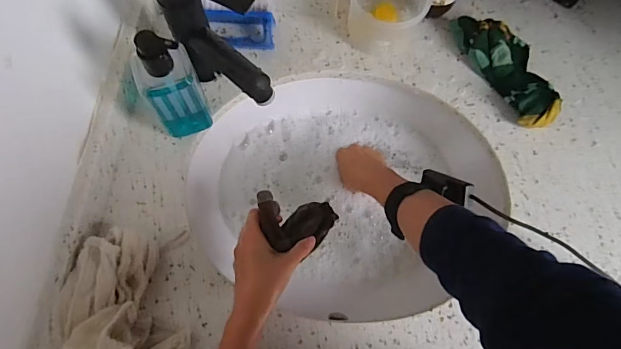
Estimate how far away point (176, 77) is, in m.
0.43
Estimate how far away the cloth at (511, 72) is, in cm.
54.6
